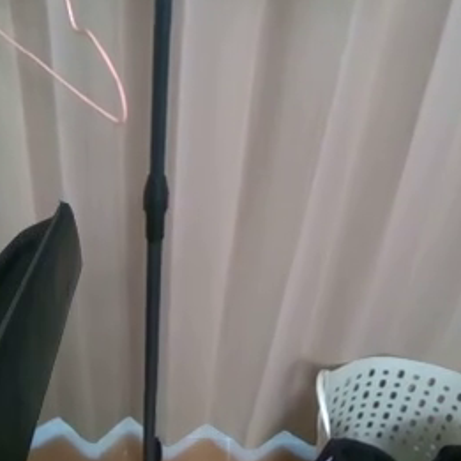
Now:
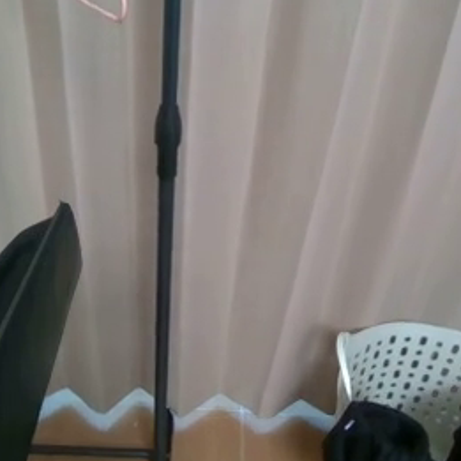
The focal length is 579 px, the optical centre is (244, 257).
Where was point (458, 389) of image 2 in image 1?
[434, 420]
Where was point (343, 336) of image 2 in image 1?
[323, 374]
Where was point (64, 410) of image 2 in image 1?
[56, 440]
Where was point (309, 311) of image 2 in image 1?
[293, 347]
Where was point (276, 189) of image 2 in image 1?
[259, 237]
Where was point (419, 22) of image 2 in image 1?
[392, 88]
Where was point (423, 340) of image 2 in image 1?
[400, 373]
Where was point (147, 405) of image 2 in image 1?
[136, 434]
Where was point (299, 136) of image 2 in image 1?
[281, 190]
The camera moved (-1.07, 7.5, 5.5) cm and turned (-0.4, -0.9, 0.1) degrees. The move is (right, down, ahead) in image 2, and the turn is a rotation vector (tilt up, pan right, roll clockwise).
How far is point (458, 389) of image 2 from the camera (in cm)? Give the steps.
Match in image 1: (434, 420)
Lens distortion: small
Corrected for the turn = (434, 420) rotated by (0.4, 0.9, -0.1) degrees = (444, 416)
Disparity in y = 416 - 389 = 27 px
Pixels from centre = 416 - 257 = 159 px
Depth = (focal length · move down - pixels from centre · move ahead) / disparity = (579 · 7.5 - 159 · 5.5) / 27 = (4342.5 - 874.5) / 27 = 3468 / 27 = 128.4 cm
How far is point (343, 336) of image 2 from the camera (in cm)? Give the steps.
Match in image 1: (323, 374)
Lens distortion: small
Corrected for the turn = (323, 374) rotated by (0.4, 0.9, -0.1) degrees = (332, 370)
Disparity in y = 370 - 336 = 34 px
Pixels from centre = 370 - 257 = 113 px
Depth = (focal length · move down - pixels from centre · move ahead) / disparity = (579 · 7.5 - 113 · 5.5) / 34 = (4342.5 - 621.5) / 34 = 3721 / 34 = 109.4 cm
